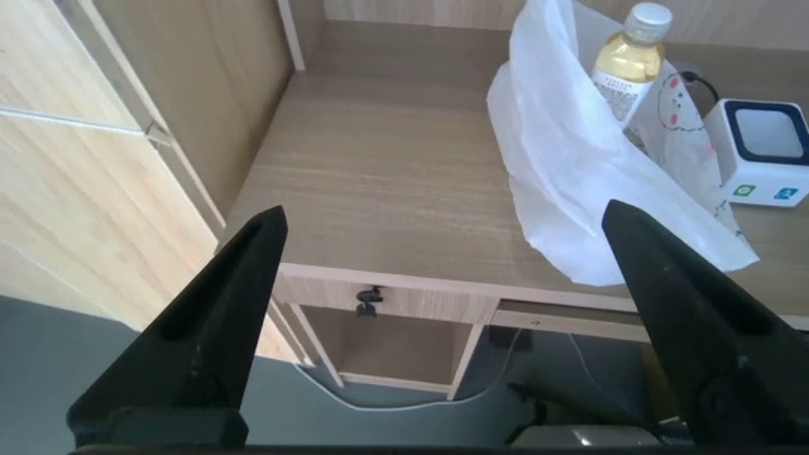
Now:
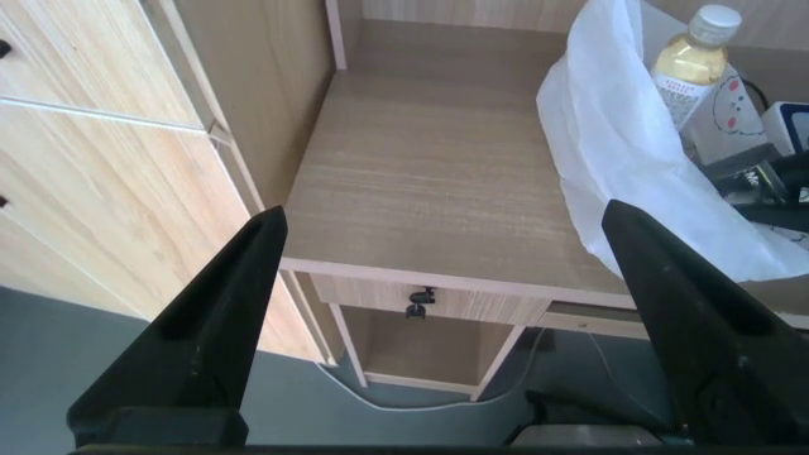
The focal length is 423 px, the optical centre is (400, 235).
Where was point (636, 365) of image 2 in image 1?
[613, 363]
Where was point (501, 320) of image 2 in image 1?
[455, 318]
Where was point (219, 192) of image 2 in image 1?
[167, 193]
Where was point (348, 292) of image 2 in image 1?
[302, 292]
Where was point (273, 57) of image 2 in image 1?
[219, 58]
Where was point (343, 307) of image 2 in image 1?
[303, 307]
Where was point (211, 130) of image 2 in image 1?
[149, 131]
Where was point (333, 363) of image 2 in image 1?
[309, 363]
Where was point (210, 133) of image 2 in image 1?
[148, 134]
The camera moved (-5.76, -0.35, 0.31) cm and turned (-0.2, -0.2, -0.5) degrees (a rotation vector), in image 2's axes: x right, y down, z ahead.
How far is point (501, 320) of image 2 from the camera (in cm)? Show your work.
Same point in image 1: (455, 318)
Lens distortion: small
With the camera's turn undone = (455, 318) rotated by (0.2, 0.2, 0.5) degrees = (456, 317)
Disparity in x = 456 - 501 = -45 px
Pixels from centre = 456 - 400 = 56 px
Depth = (focal length · move right - pixels from centre · move ahead) / disparity = (423 · (-5.76) - 56 · 0.31) / (-45) = (-2436.48 - 17.36) / (-45) = -2453.84 / (-45) = 54.5 cm
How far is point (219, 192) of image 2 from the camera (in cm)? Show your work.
Same point in image 1: (167, 193)
Lens distortion: small
With the camera's turn undone = (167, 193) rotated by (0.2, 0.2, 0.5) degrees = (169, 190)
Disparity in x = 169 - 219 = -50 px
Pixels from centre = 169 - 400 = -231 px
Depth = (focal length · move right - pixels from centre · move ahead) / disparity = (423 · (-5.76) - (-231) · 0.31) / (-50) = (-2436.48 - (-71.61)) / (-50) = -2364.87 / (-50) = 47.3 cm
